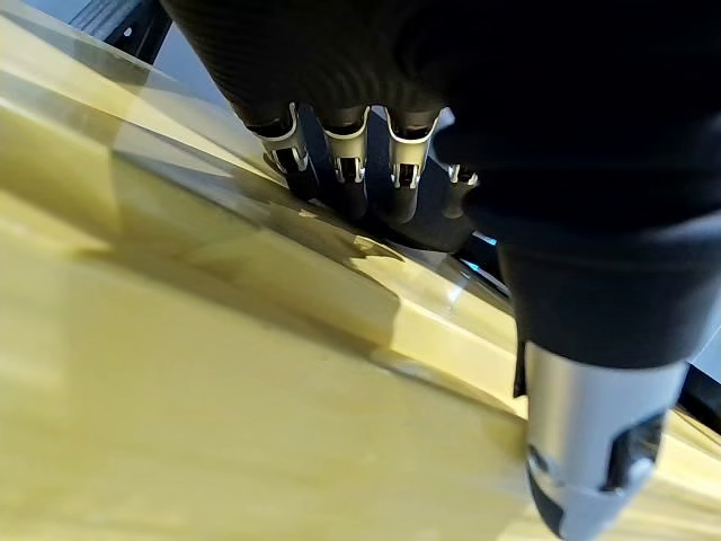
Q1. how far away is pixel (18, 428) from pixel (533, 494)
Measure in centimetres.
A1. Looks like 12.1cm.

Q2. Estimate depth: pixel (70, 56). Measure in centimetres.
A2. Estimated at 14.4cm.

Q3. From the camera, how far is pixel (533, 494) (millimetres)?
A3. Around 99mm.

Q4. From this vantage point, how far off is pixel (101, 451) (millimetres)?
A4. Its depth is about 74mm.

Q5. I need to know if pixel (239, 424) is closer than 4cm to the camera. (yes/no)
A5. No.

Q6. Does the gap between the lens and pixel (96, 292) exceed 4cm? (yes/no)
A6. Yes.

